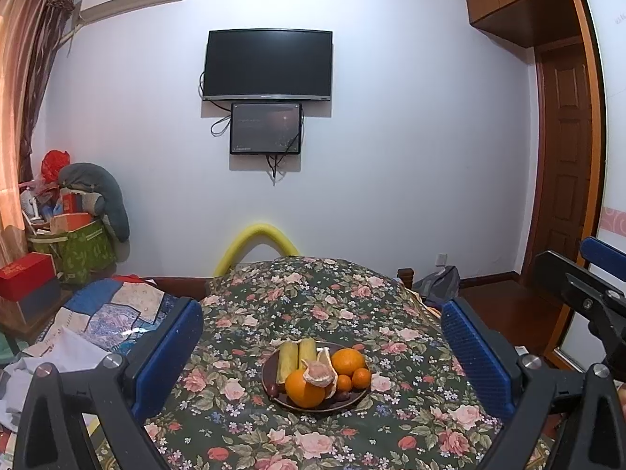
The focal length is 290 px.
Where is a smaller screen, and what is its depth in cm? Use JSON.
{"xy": [266, 129], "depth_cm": 149.4}
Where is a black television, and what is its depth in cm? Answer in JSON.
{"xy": [269, 65], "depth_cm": 142.3}
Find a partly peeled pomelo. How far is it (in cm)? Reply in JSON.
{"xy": [320, 373], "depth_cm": 38.3}
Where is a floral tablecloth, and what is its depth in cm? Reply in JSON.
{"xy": [323, 455], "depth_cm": 29.2}
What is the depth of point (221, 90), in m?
1.410
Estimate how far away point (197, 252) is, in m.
1.655
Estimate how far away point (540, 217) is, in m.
1.846
